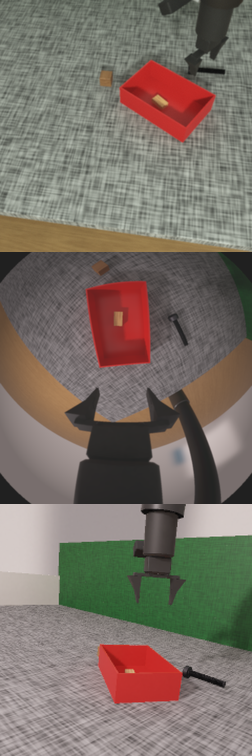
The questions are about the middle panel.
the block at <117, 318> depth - 21.7cm
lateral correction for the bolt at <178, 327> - right by 14.8cm
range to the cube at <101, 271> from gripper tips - 28.7cm
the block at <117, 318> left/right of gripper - left
